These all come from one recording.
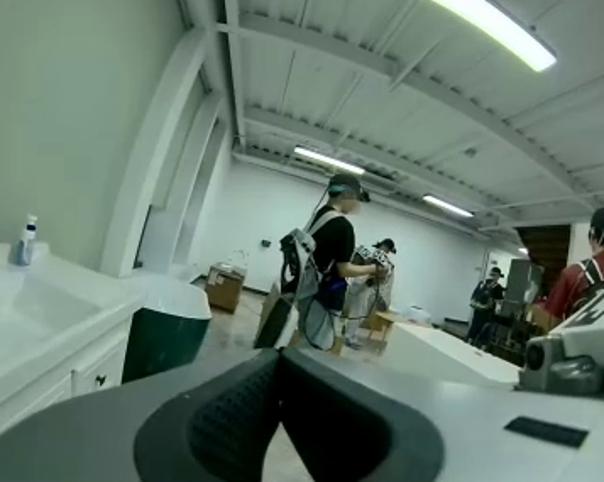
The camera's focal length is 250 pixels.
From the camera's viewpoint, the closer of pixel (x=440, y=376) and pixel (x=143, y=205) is pixel (x=143, y=205).
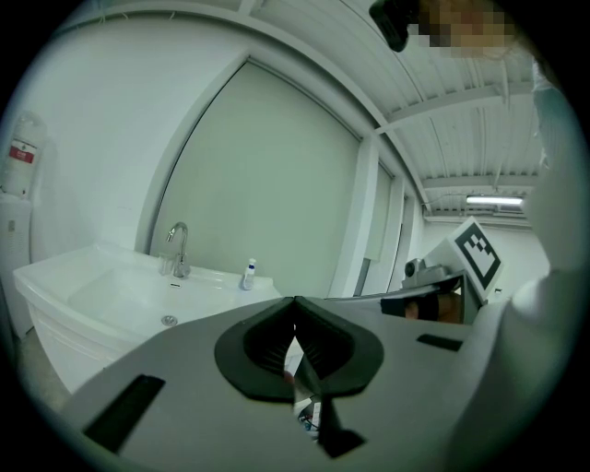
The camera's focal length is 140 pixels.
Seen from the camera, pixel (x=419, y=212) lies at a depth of 2.47 metres.
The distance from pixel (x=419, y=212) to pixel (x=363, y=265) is 2.10 metres.
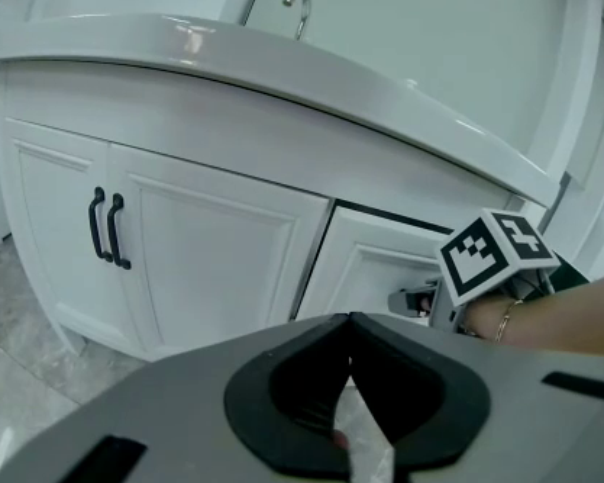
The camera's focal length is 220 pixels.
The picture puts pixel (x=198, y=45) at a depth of 0.14 metres.
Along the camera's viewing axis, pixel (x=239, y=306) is 0.36 metres out.
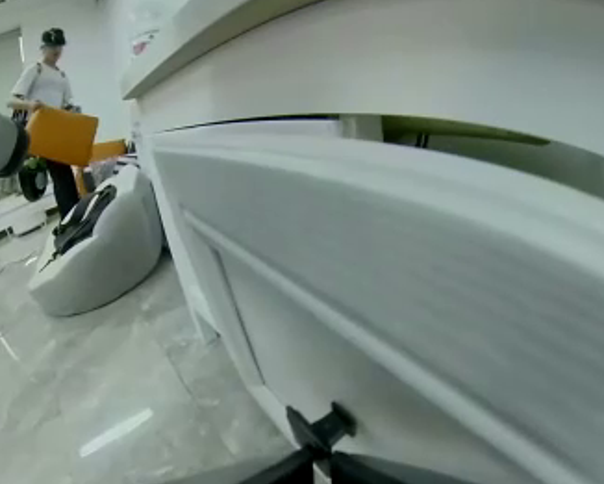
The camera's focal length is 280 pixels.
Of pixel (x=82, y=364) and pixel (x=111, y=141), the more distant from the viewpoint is pixel (x=111, y=141).
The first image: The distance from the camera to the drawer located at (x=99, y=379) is 0.56 metres.
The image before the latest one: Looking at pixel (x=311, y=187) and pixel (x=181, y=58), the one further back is pixel (x=311, y=187).
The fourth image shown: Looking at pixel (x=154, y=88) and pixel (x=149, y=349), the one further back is pixel (x=149, y=349).
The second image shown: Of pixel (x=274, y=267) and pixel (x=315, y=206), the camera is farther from pixel (x=315, y=206).
